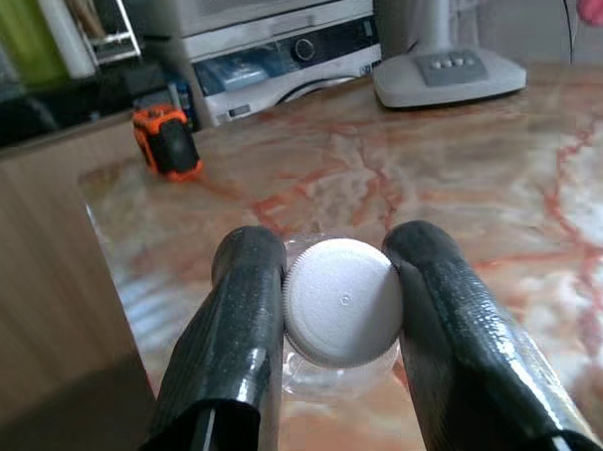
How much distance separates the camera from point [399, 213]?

about 41.5 centimeters

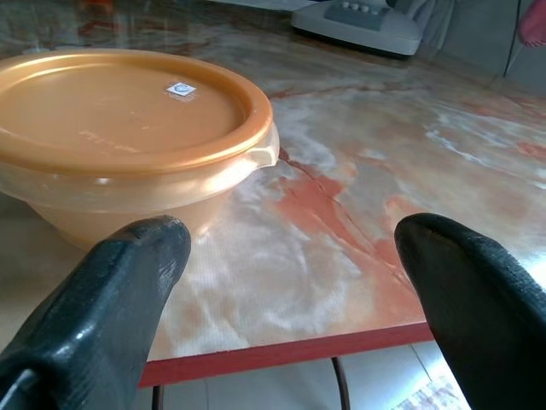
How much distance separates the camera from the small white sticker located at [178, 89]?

about 18.6 centimeters

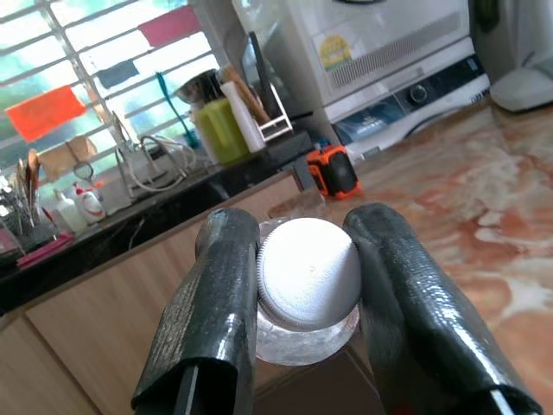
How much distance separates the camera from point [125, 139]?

about 149.6 centimeters

